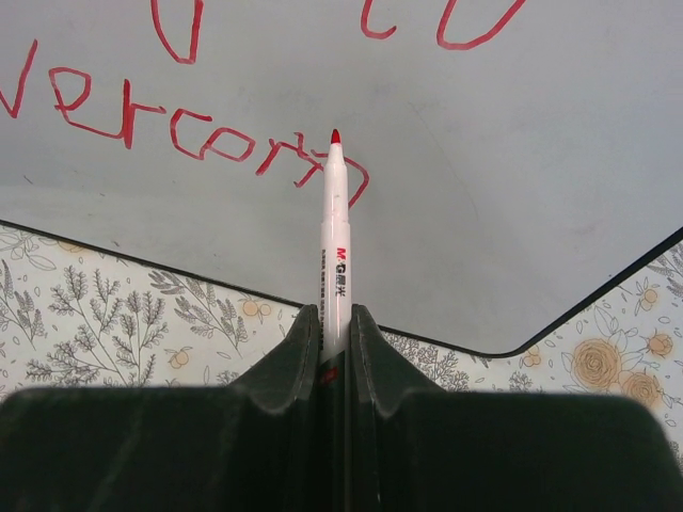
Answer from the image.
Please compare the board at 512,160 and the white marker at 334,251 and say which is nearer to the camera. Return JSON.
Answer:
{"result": "white marker"}
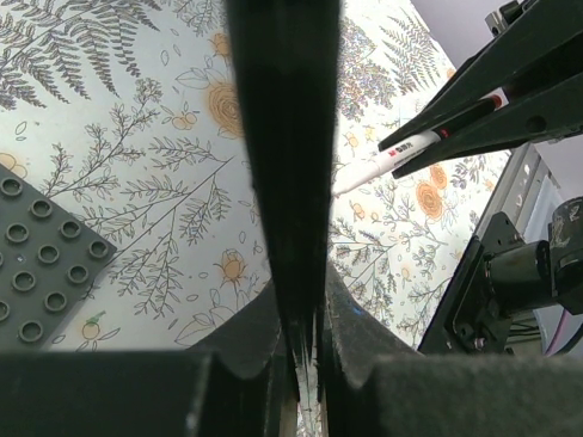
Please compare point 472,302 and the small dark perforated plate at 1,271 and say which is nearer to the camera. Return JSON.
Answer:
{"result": "small dark perforated plate at 1,271"}
